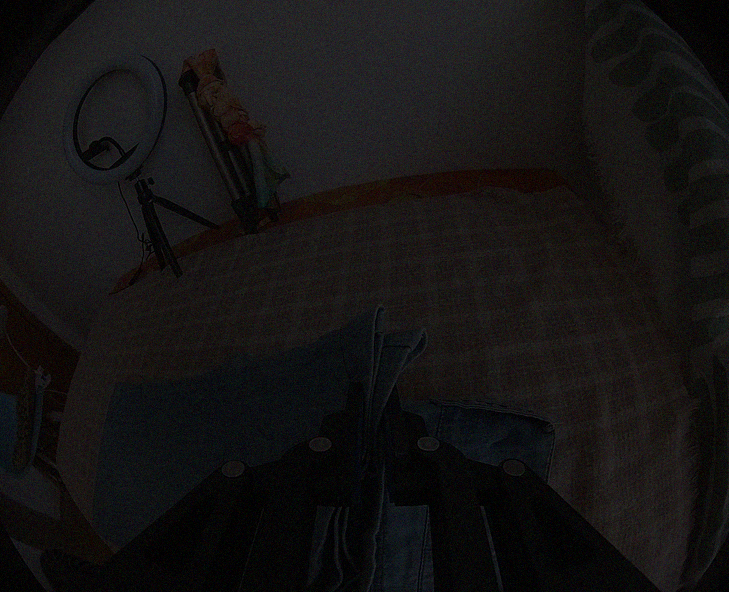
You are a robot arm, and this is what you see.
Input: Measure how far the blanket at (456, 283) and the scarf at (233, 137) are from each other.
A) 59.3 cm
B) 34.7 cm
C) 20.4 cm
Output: B
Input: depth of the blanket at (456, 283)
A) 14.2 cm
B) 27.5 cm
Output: B
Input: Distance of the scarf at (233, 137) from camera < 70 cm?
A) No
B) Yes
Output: B
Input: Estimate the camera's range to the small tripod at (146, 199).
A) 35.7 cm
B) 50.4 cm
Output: A
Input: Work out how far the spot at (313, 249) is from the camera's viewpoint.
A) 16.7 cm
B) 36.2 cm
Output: B
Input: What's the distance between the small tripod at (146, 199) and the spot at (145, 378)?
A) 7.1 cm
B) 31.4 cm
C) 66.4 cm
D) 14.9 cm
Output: B
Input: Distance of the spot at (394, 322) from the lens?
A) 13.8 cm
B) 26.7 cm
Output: B
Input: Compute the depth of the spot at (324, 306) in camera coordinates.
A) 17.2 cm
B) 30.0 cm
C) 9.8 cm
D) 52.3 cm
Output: B
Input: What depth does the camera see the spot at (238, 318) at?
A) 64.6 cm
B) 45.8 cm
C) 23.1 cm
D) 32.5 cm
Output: D
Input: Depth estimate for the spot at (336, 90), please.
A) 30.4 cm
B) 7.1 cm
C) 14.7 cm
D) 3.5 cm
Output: A
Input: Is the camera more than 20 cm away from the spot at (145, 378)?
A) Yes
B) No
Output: A
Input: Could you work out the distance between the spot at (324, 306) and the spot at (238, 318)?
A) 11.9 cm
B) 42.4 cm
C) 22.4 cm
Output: A
